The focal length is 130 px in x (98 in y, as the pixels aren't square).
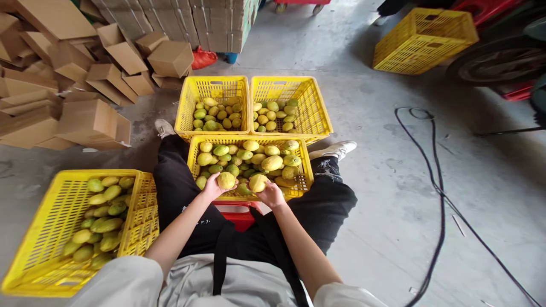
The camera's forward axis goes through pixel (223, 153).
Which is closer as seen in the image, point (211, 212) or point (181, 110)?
point (211, 212)

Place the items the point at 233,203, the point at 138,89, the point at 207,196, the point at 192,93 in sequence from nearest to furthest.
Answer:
the point at 207,196 → the point at 233,203 → the point at 192,93 → the point at 138,89

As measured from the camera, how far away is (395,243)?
25.94 inches

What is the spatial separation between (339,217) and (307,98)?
2.473 feet

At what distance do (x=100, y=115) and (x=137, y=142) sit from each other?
27.1cm

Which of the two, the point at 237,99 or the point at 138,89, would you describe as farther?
the point at 138,89

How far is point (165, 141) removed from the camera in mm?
726

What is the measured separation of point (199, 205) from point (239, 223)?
0.489 ft

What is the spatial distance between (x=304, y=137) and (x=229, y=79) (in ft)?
1.890

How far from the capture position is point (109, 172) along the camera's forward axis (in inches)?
23.61

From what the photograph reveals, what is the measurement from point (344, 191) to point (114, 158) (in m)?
1.221

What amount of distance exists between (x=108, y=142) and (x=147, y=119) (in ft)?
1.054

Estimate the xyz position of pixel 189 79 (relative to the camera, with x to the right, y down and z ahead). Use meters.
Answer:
(-0.184, -0.538, 0.724)

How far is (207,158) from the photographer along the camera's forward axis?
2.000ft

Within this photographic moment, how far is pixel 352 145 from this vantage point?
0.727m

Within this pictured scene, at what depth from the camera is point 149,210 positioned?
61.3cm

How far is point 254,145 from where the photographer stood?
573 mm

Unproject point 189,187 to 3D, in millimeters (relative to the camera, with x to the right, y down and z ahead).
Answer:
(-111, 148, 439)

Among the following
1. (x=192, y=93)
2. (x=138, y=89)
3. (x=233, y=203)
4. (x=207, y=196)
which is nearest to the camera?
(x=207, y=196)

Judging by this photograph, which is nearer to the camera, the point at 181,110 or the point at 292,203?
the point at 292,203

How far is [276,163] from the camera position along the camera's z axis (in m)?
0.527

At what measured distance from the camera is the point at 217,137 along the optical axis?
596mm

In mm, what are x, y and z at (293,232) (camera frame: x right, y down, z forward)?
(173, 256, 327)
